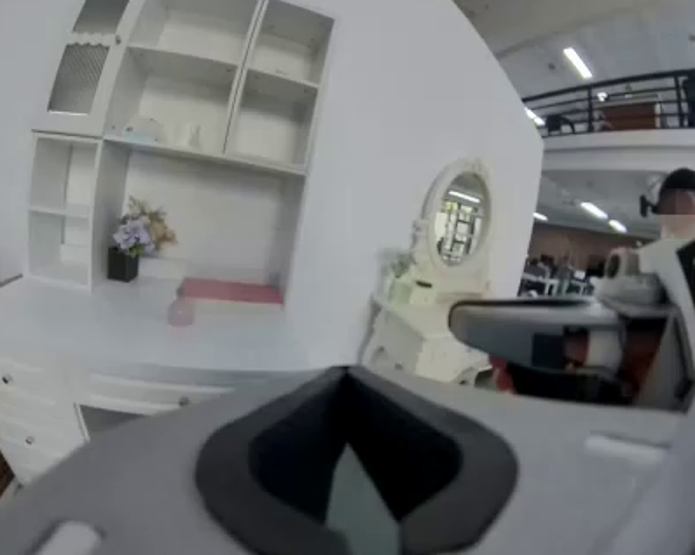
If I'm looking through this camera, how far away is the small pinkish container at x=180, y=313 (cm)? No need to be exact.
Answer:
The small pinkish container at x=180, y=313 lies at roughly 67 cm from the camera.
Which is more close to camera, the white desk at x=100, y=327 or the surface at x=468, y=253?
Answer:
Looking at the white desk at x=100, y=327 and the surface at x=468, y=253, what sits nearer the lens is the white desk at x=100, y=327.
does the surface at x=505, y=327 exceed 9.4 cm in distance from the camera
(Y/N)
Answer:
Y
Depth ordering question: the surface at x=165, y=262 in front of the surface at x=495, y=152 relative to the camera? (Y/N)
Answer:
Y
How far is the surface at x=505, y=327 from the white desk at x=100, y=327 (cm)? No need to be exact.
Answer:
Taking depth into account, the surface at x=505, y=327 and the white desk at x=100, y=327 are 84 cm apart.
